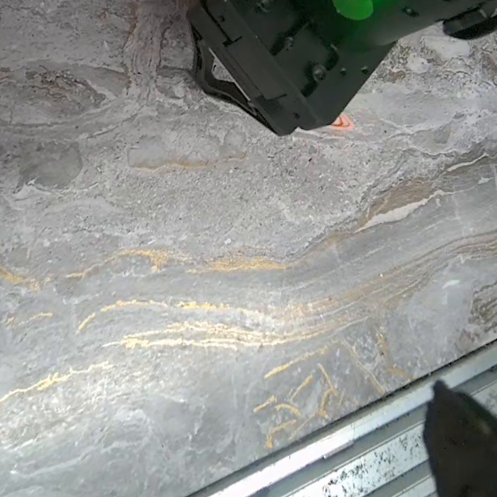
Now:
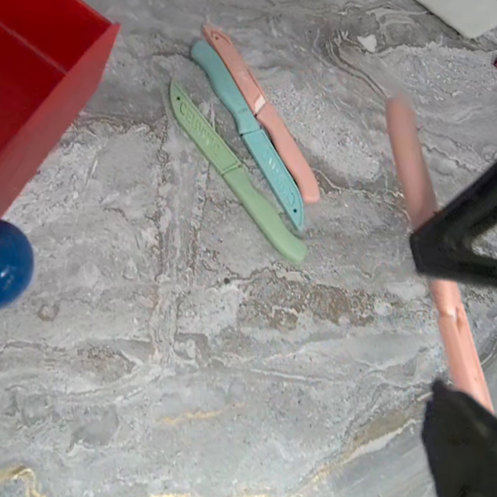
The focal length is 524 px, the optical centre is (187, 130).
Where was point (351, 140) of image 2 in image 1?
out of view
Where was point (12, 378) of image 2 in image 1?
out of view
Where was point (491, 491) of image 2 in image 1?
on the gripper
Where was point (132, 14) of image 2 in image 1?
out of view
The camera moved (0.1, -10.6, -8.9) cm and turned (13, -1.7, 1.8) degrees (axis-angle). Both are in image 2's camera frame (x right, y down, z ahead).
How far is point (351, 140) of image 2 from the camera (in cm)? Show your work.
Match in image 1: out of view, so can't triangulate
Depth ≈ 47.5 cm
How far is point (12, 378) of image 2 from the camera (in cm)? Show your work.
Match in image 1: out of view, so can't triangulate
Depth ≈ 34.3 cm
